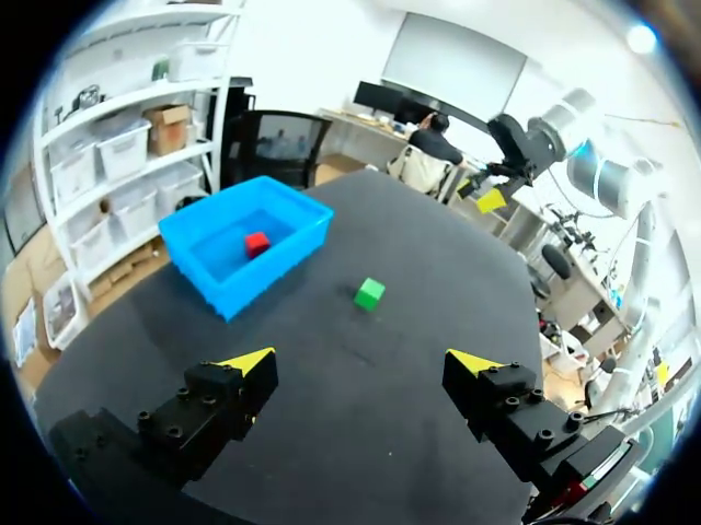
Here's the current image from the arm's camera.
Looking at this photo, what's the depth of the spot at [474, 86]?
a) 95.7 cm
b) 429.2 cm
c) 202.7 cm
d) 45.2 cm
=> c
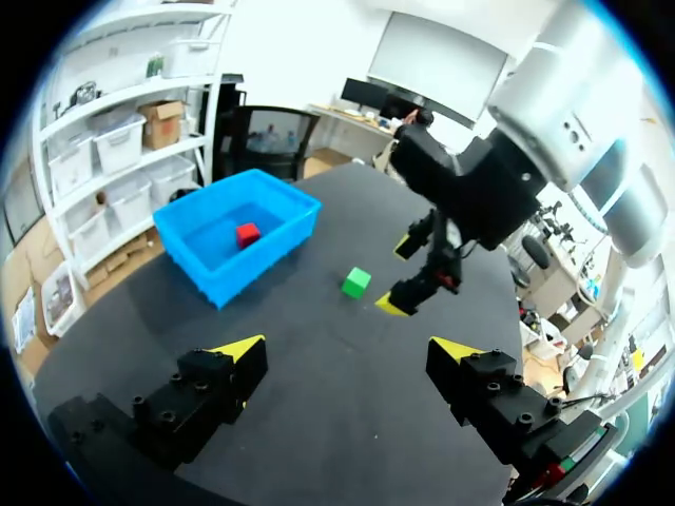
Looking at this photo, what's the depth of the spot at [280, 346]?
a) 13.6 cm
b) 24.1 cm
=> b
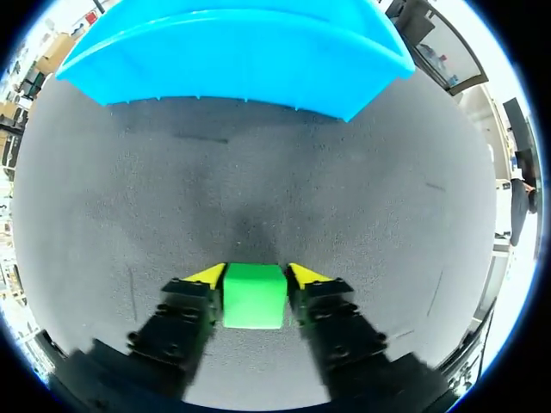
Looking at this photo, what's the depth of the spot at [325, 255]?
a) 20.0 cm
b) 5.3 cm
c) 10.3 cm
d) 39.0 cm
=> c
